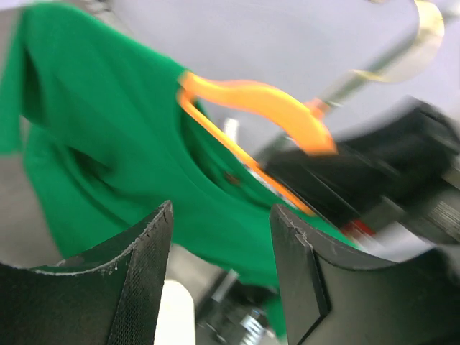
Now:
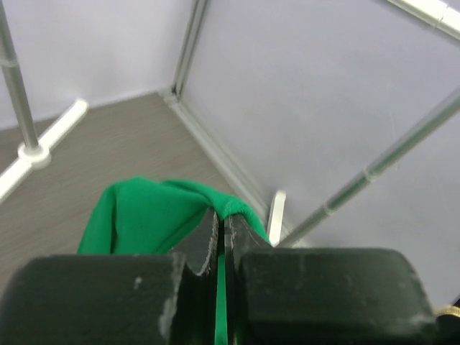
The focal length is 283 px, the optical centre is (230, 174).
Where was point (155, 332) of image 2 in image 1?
on the gripper
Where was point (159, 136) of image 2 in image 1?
hidden
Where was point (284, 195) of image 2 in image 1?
[236, 122]
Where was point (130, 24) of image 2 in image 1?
out of view
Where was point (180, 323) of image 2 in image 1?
on the gripper
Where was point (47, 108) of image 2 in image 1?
out of view
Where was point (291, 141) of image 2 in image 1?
[248, 65]
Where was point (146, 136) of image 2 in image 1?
hidden
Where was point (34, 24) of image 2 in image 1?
out of view
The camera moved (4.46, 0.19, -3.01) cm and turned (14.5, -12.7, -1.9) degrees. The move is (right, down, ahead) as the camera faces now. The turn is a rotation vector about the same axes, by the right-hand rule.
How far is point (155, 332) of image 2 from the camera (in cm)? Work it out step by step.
Same point in image 1: it moves with the camera, so can't triangulate
Estimated depth ≈ 2.9 cm
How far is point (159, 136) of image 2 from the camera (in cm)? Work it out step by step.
Same point in image 1: hidden, so can't triangulate
Estimated depth ≈ 77.2 cm
